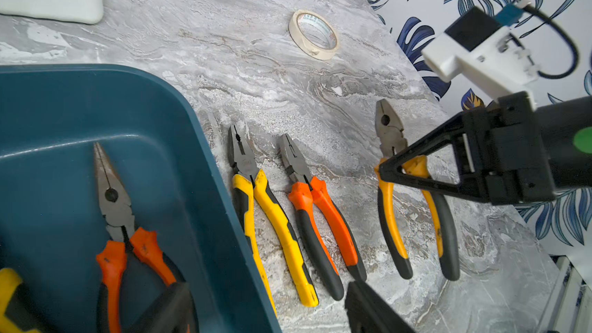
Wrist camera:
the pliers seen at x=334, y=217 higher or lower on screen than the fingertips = Higher
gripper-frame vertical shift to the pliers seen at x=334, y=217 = 6.7 cm down
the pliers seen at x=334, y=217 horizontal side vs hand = Right
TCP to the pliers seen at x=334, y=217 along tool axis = 13.0 cm
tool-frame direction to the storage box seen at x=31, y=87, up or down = Up
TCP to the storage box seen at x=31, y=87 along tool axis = 8.5 cm
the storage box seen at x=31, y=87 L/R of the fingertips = Left
